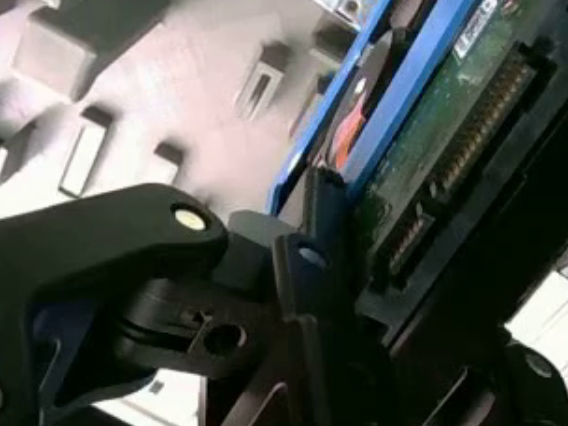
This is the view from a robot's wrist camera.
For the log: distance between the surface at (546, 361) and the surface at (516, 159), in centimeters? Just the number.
3.8

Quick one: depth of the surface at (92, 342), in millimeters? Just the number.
104

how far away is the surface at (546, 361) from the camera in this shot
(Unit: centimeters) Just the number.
12.4

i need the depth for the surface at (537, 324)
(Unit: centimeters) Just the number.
50.6

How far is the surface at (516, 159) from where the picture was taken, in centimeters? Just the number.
11.0

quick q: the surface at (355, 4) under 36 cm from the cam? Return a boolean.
True

